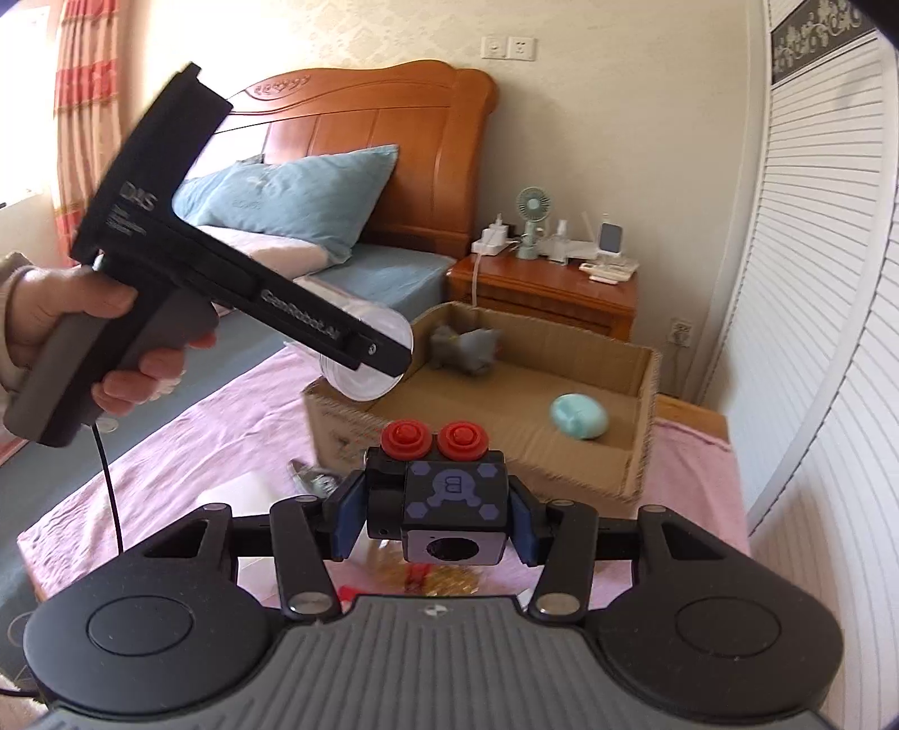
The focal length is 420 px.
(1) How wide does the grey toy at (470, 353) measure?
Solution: Close to 4 cm.
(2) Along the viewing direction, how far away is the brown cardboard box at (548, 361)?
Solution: 47 cm or so.
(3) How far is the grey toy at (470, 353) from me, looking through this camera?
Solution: It's 44 cm away.
